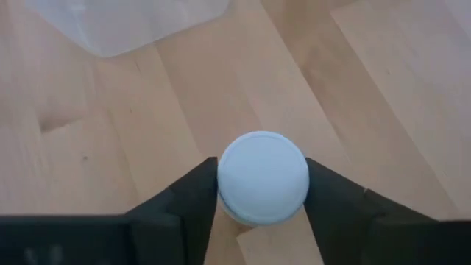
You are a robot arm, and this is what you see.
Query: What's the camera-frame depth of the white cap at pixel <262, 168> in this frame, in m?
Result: approximately 0.092 m
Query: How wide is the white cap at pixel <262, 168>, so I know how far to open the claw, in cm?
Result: approximately 3.5 cm
